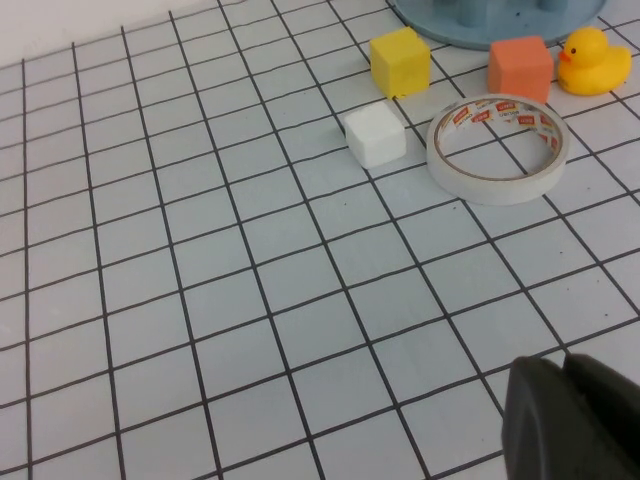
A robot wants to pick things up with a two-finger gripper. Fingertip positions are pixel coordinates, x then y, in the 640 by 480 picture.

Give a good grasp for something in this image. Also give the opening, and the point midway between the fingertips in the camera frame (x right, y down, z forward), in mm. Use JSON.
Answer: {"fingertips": [[521, 159], [553, 213]], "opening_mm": 51, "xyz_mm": [139, -39, 396]}

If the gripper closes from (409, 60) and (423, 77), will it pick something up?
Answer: No

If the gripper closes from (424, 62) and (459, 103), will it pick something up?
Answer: No

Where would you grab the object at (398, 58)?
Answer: [[365, 85], [432, 63]]

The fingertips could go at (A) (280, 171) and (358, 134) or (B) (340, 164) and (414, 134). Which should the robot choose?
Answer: B

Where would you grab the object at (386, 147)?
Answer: [[339, 158], [408, 131]]

